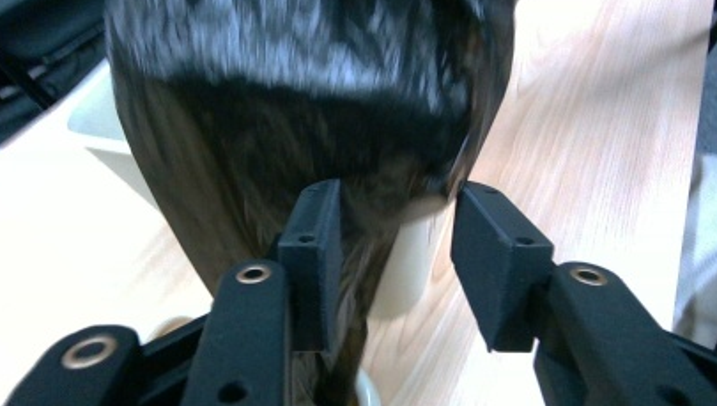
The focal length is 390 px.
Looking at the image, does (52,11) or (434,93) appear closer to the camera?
(434,93)

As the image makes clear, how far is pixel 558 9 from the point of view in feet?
1.291

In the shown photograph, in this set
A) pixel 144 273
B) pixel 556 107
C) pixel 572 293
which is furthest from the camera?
pixel 556 107

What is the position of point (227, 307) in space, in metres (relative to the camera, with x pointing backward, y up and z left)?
(-0.063, -0.017, 0.021)

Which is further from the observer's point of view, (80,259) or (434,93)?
(80,259)

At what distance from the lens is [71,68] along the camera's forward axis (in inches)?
68.85

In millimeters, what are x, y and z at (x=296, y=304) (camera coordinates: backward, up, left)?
(-76, -20, 12)

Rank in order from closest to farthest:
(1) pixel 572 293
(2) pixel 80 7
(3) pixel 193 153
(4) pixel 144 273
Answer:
(1) pixel 572 293 → (3) pixel 193 153 → (4) pixel 144 273 → (2) pixel 80 7

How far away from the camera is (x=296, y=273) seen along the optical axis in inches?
2.94

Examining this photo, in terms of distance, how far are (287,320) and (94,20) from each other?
1.250 meters

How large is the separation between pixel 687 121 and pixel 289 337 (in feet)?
1.148

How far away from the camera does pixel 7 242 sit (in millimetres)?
331

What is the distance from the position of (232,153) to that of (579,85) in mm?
316

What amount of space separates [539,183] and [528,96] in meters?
0.095

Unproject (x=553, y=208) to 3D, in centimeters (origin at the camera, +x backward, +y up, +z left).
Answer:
(-26.1, -0.4, -13.3)

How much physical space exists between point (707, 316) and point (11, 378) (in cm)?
43.8

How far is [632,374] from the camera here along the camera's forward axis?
0.049m

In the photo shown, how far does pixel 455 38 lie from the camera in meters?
0.092

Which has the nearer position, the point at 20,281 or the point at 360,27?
the point at 360,27

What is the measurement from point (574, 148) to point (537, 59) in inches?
4.48

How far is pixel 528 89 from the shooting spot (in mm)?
332

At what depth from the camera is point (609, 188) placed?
262 mm

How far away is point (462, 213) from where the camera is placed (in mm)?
100
